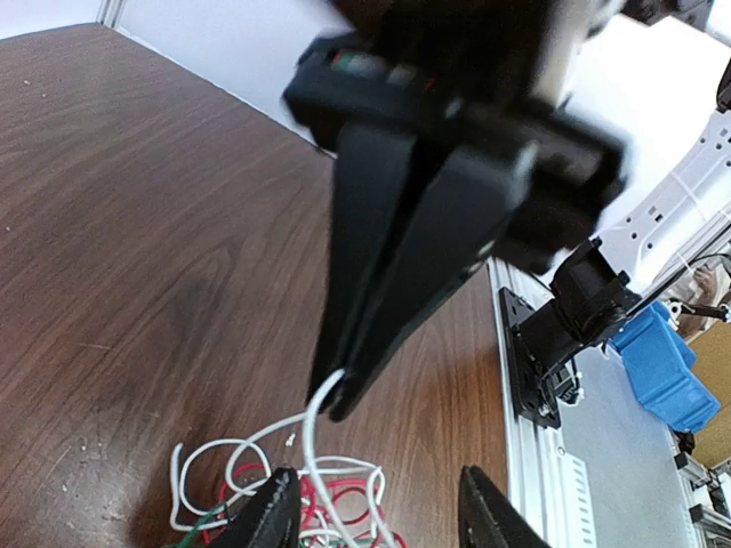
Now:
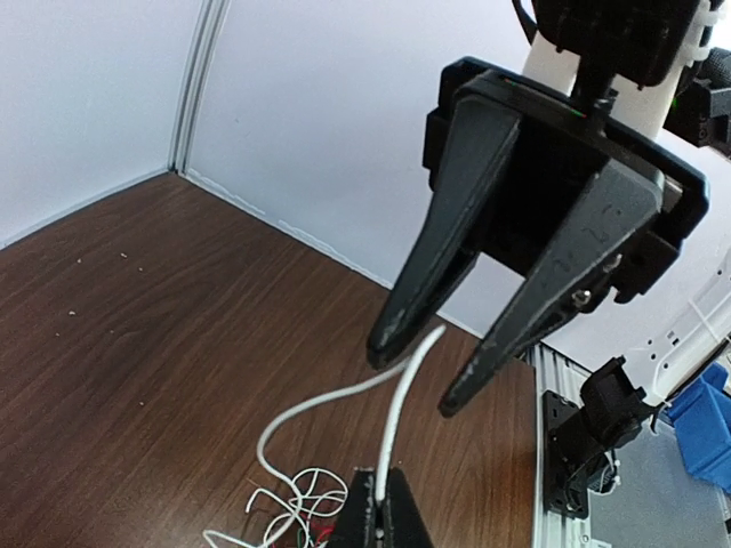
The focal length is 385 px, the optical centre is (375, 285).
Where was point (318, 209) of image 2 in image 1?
[258, 68]
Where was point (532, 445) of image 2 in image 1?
[494, 340]
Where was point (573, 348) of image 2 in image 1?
hidden
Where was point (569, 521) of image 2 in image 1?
[541, 430]
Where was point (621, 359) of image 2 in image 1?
[597, 240]
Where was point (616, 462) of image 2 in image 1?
[578, 375]
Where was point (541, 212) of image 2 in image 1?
moved
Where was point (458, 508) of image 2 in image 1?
[421, 399]
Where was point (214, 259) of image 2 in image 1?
[132, 95]
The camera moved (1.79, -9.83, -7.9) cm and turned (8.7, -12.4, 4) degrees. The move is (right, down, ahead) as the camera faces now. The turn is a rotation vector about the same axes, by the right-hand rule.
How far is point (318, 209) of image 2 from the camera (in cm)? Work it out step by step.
In image 1: (258, 68)
Lens distortion: too large to triangulate
Depth ≈ 61.5 cm
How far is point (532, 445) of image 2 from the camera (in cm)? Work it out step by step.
In image 1: (494, 340)
Lens distortion: too large to triangulate
Depth ≈ 43.4 cm
